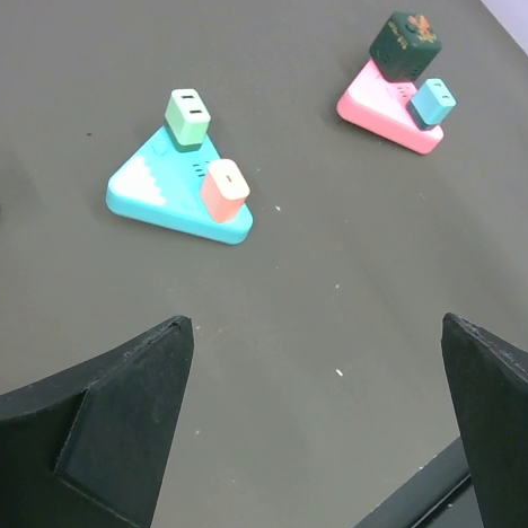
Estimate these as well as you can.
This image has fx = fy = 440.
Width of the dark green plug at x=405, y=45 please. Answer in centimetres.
7.0 cm
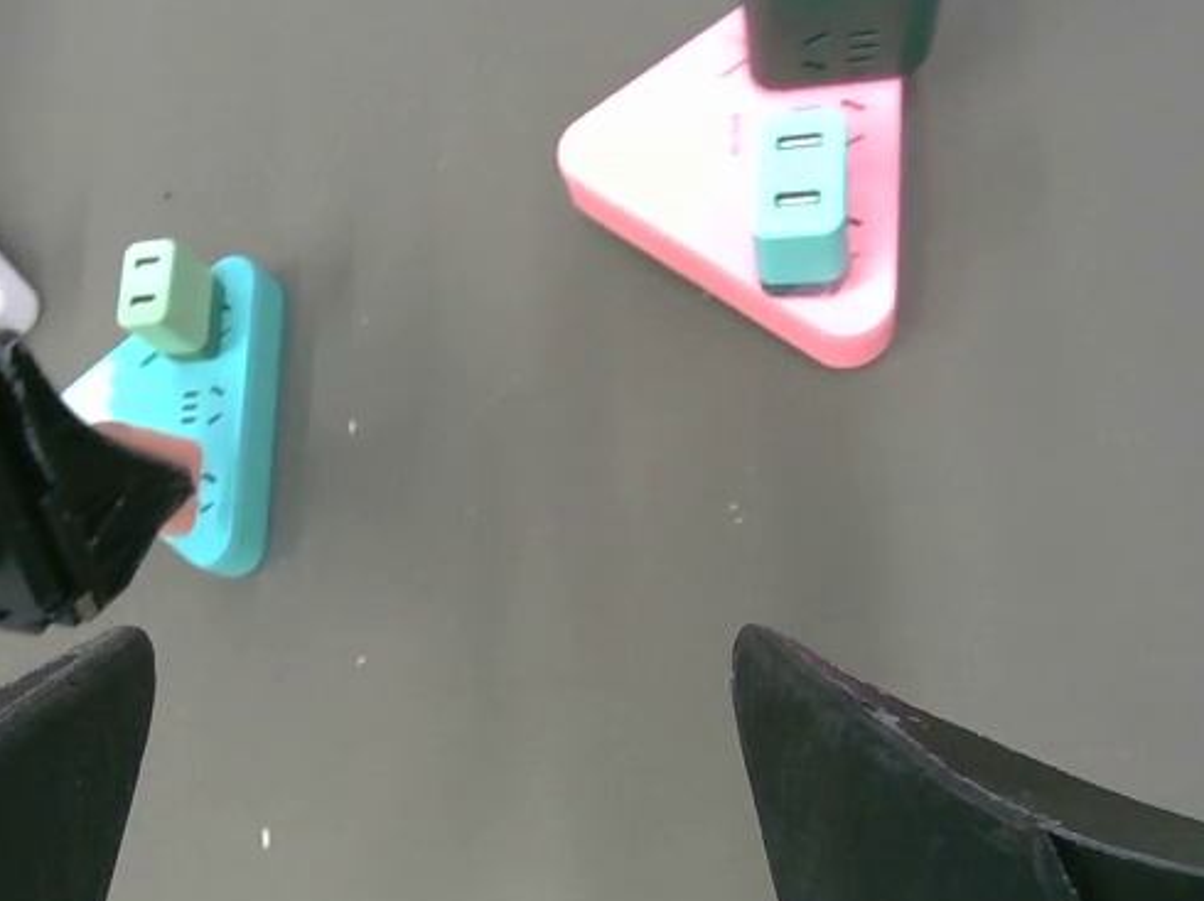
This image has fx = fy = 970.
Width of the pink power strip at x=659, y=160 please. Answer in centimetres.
7.4 cm
